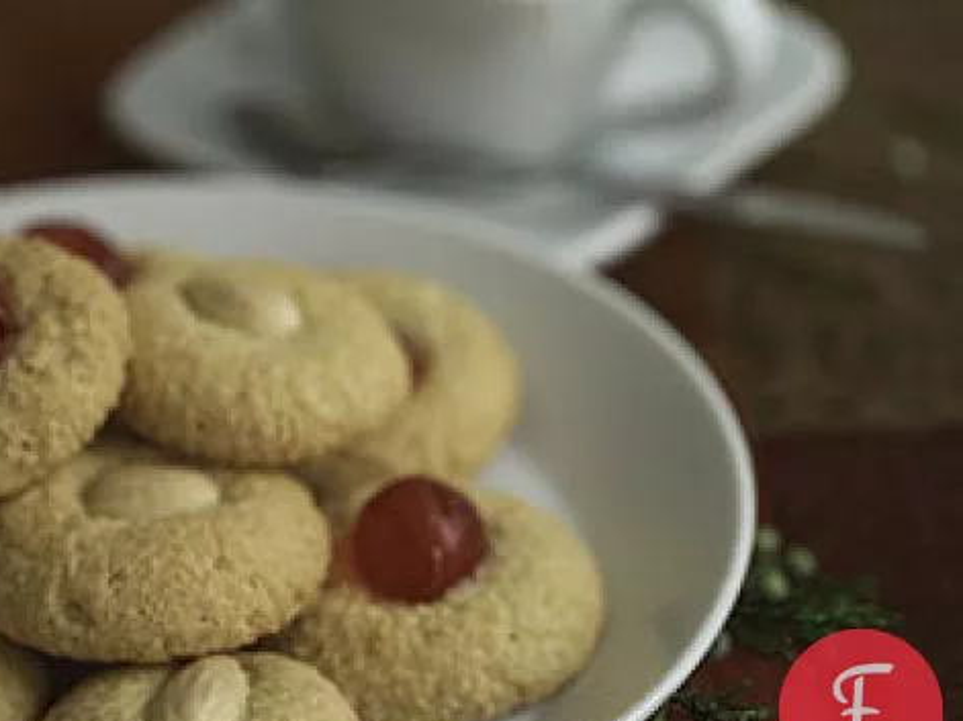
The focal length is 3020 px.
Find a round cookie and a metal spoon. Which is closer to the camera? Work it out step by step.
Round cookie: pixel (144, 556), depth ≈ 39.5 cm
Metal spoon: pixel (499, 176), depth ≈ 54.9 cm
Depths: 39.5 < 54.9
Closer to the camera: round cookie
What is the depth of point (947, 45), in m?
0.62
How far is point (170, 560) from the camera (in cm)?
39.4
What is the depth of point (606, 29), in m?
0.53
